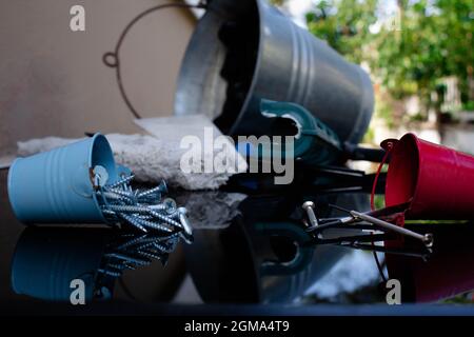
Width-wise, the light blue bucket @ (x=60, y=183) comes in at 4.5 centimetres.
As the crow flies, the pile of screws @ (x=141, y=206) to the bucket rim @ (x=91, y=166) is 4.0 centimetres.
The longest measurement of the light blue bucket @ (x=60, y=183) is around 6.5 centimetres.
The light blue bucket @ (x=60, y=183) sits 43.4 centimetres from the camera.
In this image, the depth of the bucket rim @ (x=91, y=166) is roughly 43.0 centimetres.
